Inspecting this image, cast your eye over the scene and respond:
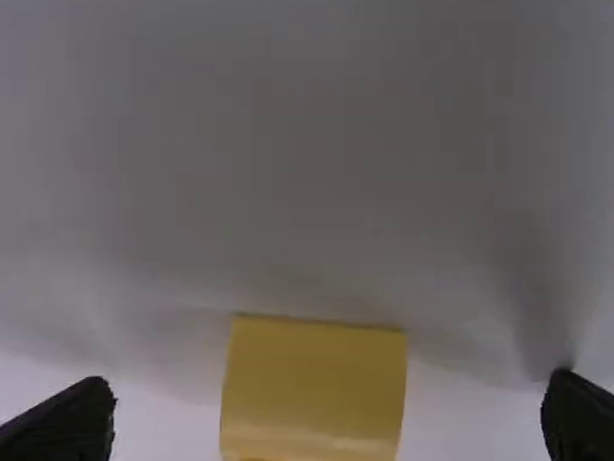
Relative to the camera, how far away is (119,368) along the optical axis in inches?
4.13

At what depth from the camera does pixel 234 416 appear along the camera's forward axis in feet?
0.26

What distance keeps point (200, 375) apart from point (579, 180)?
0.09 metres

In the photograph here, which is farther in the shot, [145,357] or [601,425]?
[145,357]

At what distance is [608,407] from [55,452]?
92 millimetres

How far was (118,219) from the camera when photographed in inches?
2.71

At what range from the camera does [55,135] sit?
0.191 ft

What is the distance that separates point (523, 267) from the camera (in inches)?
2.74

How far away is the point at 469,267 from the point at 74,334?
78mm

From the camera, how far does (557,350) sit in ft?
0.28

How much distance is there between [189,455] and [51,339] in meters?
0.07

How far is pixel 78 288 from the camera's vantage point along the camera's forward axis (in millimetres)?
83

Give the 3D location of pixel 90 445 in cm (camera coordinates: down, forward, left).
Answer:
(4.1, 8.8, 4.1)

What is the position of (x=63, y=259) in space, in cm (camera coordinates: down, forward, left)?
(0.5, 7.7, 4.0)

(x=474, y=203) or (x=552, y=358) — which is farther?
(x=552, y=358)

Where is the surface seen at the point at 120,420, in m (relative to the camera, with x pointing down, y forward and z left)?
(0.054, 0.130, 0.052)

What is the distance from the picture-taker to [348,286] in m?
0.08

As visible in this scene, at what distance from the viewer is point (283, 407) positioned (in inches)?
3.10

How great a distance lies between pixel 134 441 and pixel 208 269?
96mm

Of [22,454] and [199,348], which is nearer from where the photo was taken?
[22,454]

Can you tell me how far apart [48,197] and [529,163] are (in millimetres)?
65
